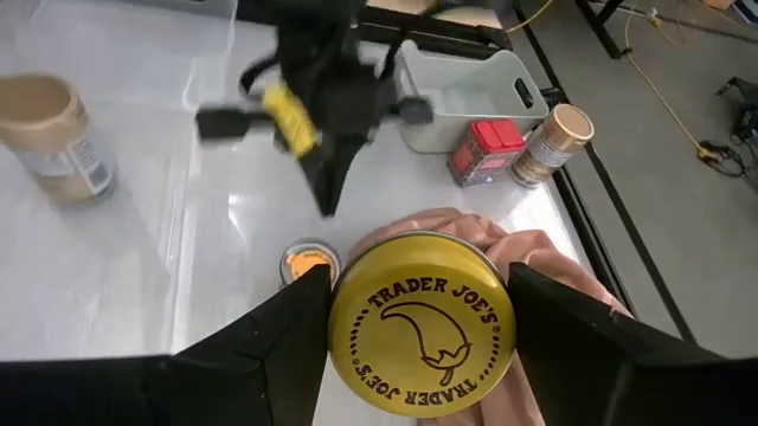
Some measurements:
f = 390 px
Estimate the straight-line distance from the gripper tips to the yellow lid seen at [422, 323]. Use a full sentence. The separation between the fingertips and the yellow lid seen at [422, 323] measures 1.8 centimetres.
